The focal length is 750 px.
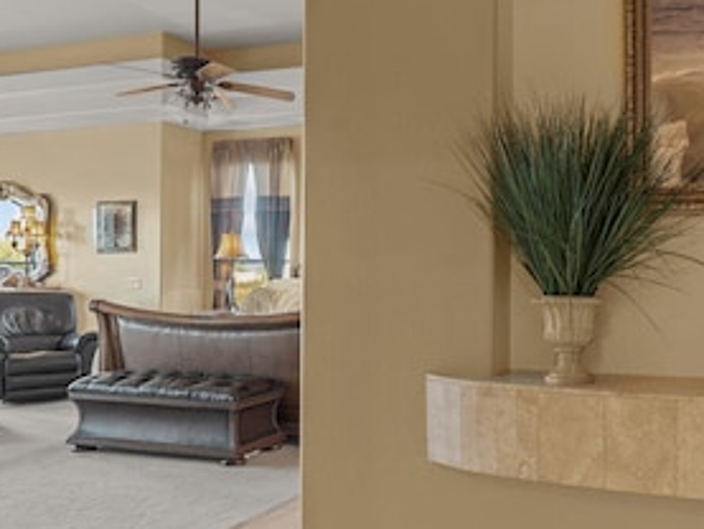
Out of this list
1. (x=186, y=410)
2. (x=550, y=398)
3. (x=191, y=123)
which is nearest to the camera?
(x=550, y=398)

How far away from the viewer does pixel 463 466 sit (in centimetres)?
184

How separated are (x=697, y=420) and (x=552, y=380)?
36cm

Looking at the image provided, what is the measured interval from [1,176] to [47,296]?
2.38 m

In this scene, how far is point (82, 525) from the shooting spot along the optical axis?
4026mm

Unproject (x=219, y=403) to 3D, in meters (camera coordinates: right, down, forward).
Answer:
(-0.79, 0.89, 5.05)

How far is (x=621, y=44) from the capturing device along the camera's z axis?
1929 mm

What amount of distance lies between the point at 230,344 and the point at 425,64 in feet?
13.0

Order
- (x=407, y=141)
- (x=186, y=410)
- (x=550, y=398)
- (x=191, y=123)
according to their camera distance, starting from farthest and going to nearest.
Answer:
(x=191, y=123) > (x=186, y=410) > (x=407, y=141) > (x=550, y=398)

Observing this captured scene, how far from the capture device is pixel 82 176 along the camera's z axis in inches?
364

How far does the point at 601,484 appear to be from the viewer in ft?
5.40

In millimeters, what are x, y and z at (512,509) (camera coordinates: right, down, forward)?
(416, 634, 1862)

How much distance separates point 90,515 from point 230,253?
4.92 m

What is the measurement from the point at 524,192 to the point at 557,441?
60 cm

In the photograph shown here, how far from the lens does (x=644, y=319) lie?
1888 mm

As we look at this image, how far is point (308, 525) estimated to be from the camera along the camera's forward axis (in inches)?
84.7

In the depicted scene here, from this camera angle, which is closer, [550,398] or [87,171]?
[550,398]

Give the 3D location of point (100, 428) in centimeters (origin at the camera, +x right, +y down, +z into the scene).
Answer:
(-165, 113, 558)

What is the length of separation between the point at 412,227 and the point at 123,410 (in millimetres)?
4002

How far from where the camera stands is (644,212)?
1721 millimetres

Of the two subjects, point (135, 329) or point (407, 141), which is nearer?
point (407, 141)

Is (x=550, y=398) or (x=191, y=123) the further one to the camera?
(x=191, y=123)

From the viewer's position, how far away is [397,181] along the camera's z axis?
2.03m
